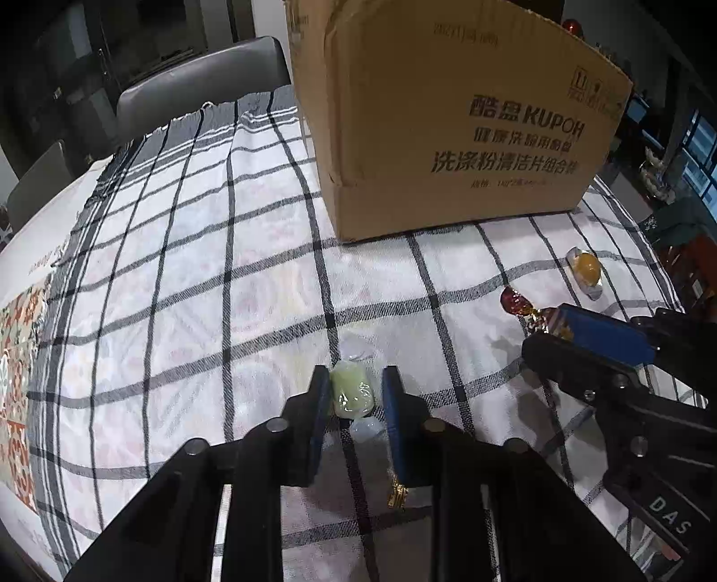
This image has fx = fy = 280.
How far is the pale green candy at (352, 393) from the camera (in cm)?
13.5
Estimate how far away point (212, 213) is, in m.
0.20
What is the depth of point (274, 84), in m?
0.36
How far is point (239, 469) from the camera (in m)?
0.06
